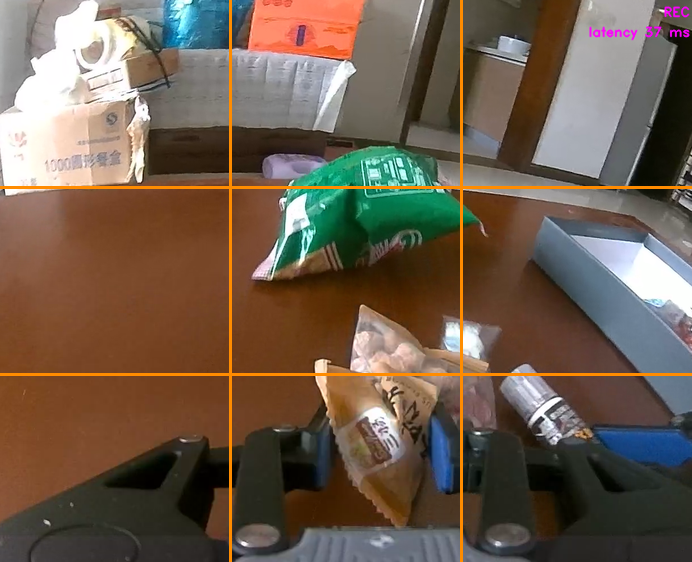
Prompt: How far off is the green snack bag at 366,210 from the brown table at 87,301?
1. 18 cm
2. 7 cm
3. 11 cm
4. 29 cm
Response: 1

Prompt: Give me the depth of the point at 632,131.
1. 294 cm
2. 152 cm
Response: 1

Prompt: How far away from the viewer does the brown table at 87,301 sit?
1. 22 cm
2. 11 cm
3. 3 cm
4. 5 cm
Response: 1

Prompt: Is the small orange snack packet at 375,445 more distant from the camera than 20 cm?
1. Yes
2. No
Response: 2

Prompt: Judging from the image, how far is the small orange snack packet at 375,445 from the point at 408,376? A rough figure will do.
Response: 4 cm

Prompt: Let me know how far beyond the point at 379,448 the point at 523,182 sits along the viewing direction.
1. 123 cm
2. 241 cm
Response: 2

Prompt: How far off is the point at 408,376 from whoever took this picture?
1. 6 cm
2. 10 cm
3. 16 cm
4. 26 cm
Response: 3

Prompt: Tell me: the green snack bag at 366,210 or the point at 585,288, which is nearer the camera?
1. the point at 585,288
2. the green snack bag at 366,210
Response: 2

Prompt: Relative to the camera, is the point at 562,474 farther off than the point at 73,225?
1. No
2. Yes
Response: 1

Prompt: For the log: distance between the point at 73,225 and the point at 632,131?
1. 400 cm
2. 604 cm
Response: 1

